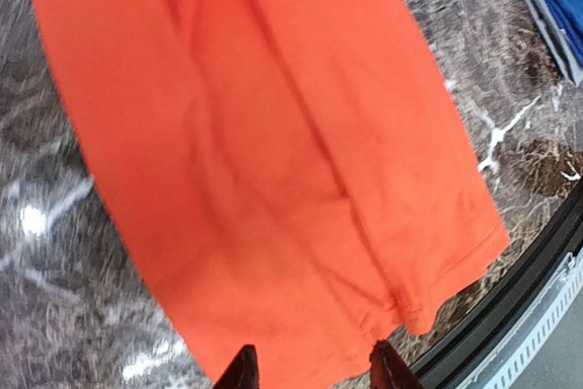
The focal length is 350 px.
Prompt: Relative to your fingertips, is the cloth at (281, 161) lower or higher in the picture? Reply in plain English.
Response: In the picture, the cloth at (281, 161) appears higher than the fingertips.

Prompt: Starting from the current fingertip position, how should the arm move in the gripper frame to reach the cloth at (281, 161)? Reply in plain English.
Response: You'd move 1.7 cm to the left, 1.9 cm up and 10.7 cm forward.

